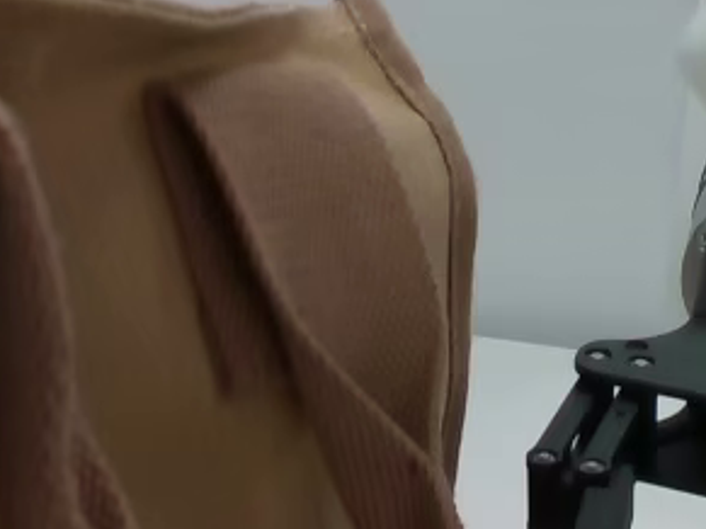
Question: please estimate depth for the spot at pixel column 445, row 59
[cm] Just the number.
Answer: 106.0

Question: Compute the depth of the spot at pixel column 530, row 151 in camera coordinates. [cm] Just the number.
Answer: 105.3

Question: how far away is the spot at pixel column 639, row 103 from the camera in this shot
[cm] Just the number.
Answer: 101.6

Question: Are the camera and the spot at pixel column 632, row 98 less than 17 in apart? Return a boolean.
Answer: False

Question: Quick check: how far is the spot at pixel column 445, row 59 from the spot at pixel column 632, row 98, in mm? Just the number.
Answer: 139

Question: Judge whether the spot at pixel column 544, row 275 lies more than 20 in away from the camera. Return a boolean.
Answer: True

